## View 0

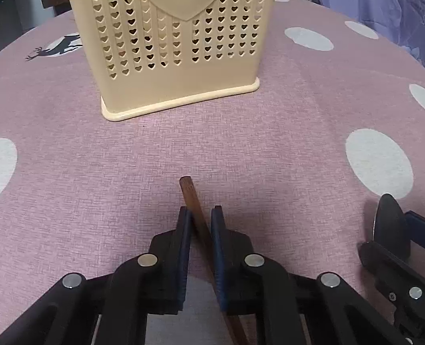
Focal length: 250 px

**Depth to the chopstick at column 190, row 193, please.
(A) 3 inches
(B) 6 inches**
B

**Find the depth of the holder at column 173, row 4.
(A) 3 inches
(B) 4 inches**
B

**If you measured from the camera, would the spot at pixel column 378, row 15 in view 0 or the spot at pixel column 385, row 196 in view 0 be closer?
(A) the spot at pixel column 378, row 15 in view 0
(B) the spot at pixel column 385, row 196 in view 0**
B

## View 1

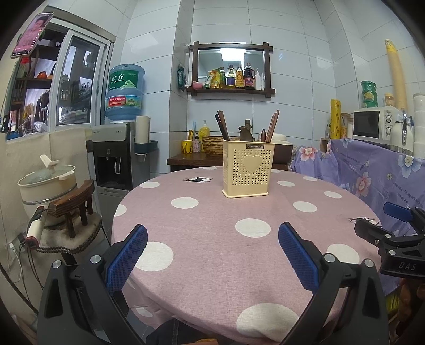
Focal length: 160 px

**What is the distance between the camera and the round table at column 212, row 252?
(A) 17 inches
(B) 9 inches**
B

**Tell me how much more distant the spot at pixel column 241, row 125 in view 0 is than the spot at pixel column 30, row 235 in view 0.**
2 inches

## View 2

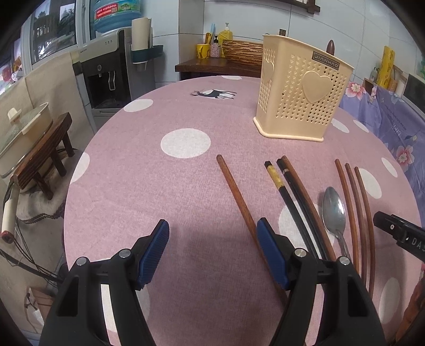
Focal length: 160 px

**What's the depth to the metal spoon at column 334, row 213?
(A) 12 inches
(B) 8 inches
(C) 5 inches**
C

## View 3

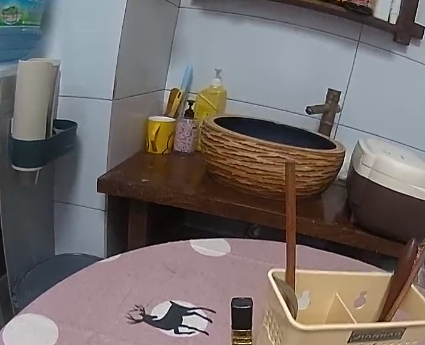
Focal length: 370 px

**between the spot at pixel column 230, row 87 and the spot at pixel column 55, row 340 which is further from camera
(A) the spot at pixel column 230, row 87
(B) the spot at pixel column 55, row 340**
A

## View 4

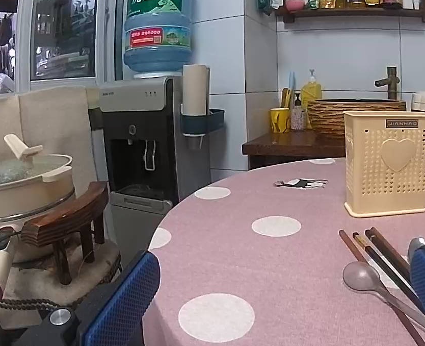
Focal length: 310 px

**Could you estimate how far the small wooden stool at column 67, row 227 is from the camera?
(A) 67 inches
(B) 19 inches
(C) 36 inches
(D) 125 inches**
B

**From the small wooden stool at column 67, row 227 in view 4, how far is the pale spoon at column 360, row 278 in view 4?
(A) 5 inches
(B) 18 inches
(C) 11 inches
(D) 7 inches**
B

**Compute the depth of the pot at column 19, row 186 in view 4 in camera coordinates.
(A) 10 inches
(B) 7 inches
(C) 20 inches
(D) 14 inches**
C

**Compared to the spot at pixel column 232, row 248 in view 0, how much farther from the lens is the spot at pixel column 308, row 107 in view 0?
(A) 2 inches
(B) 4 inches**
B

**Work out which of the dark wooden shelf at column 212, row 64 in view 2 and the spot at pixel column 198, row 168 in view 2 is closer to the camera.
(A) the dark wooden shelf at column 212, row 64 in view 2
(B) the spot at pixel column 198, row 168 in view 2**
B

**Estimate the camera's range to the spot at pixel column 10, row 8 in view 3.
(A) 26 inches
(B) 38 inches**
A

